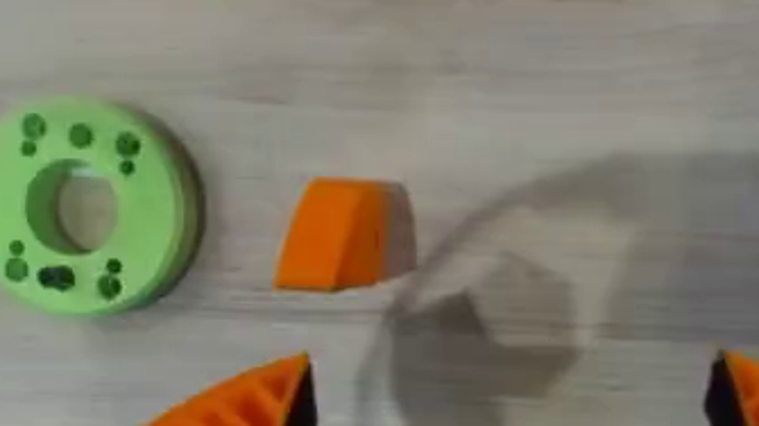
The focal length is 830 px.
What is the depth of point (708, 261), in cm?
34.8
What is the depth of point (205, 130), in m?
0.349
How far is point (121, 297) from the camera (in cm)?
33.5
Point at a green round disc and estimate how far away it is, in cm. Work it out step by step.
Position in the image: (64, 137)
Endpoints: (82, 100), (82, 313)
Size in pixels = 313 − 100 = 213 px
Actual size ≈ 8.5 cm
Depth = focal length × actual size / size in pixels = 830 × 8.5 / 213 = 33.1 cm
